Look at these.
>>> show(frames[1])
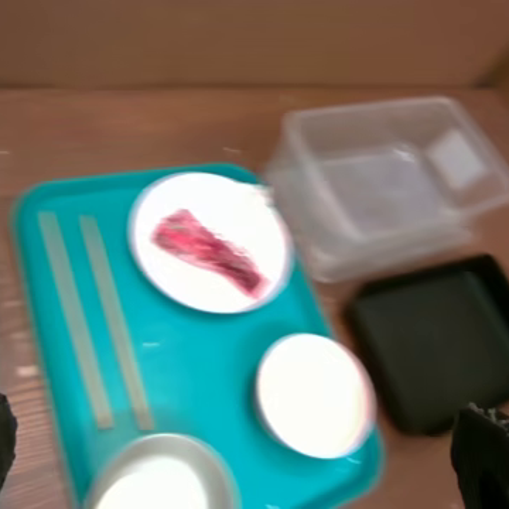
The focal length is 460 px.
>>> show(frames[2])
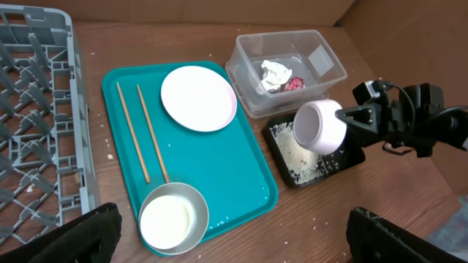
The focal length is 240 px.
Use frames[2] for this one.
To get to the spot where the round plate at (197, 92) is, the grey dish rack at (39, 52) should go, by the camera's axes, 28 cm right, 6 cm down and 14 cm forward.
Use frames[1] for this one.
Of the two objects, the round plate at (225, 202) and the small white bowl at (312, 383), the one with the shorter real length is the small white bowl.
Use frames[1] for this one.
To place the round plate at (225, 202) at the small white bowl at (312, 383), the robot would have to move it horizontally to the right in the image.
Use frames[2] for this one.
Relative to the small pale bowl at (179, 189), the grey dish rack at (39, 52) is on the left in the image.
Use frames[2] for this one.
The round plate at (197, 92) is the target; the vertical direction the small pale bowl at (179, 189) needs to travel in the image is up.
